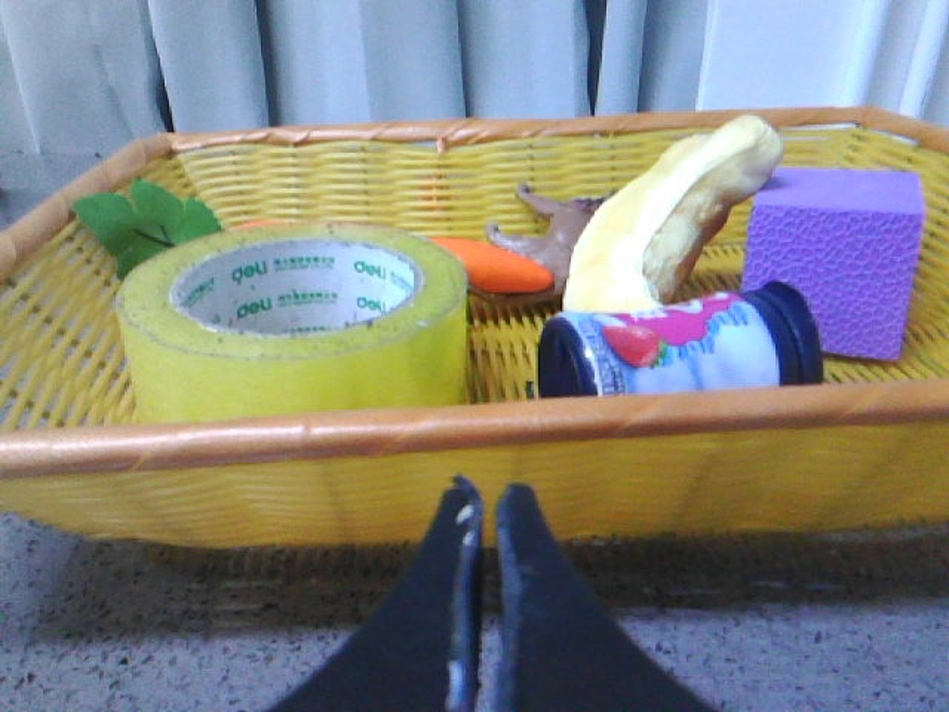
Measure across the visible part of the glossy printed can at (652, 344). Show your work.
Actual span ~ 8.6 cm
Edge pixels: (538, 355), (816, 330)
Apparent span = sqrt((816 - 538)**2 + (355 - 330)**2) = 279 px
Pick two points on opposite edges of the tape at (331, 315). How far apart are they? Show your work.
Actual span ~ 10.1 cm
Edge pixels: (120, 330), (464, 308)
Apparent span = sqrt((464 - 120)**2 + (330 - 308)**2) = 345 px
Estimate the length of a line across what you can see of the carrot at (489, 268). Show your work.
Actual span ~ 2.0 cm
Edge pixels: (482, 289), (497, 247)
Apparent span = sqrt((497 - 482)**2 + (289 - 247)**2) = 45 px
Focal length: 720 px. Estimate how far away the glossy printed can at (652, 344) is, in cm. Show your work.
Distance from the camera = focal length * actual span / apparent span = 720 * 8.6 / 279 = 22.2 cm
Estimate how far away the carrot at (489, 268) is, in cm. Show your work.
Distance from the camera = focal length * actual span / apparent span = 720 * 2.0 / 45 = 32.0 cm
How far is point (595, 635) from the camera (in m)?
0.073
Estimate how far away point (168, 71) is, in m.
0.567
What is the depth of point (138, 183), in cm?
31.0
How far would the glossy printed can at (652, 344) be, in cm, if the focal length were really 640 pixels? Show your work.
Distance from the camera = focal length * actual span / apparent span = 640 * 8.6 / 279 = 19.7 cm
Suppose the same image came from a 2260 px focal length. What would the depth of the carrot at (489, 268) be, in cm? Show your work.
Distance from the camera = focal length * actual span / apparent span = 2260 * 2.0 / 45 = 100.4 cm
